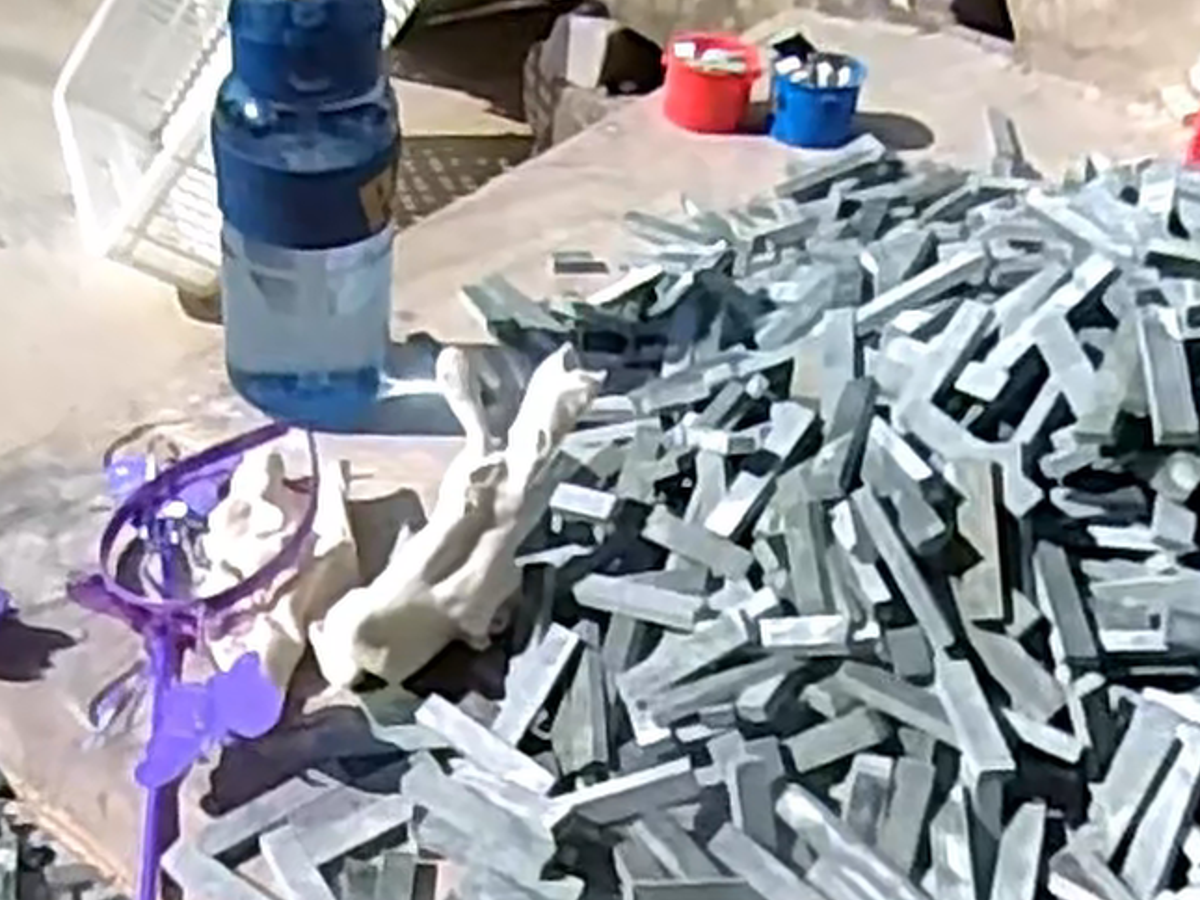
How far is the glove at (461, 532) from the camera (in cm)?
61.6
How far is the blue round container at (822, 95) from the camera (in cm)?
103.3
